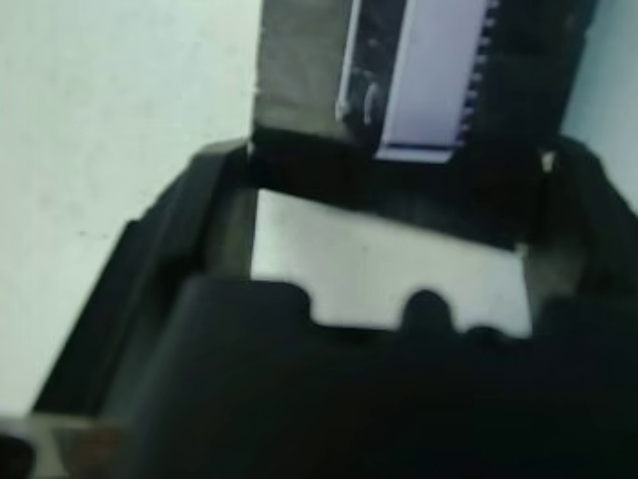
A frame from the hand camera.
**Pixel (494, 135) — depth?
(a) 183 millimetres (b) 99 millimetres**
(b) 99 millimetres

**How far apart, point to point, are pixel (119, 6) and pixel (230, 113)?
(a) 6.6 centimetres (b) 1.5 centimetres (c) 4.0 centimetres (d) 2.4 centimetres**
(c) 4.0 centimetres

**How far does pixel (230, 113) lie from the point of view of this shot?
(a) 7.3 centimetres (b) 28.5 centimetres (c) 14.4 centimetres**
(c) 14.4 centimetres

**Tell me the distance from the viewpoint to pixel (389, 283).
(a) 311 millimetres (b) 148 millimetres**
(b) 148 millimetres

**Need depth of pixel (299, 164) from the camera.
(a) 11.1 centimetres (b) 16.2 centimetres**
(a) 11.1 centimetres

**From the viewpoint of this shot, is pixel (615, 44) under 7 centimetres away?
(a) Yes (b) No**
(b) No

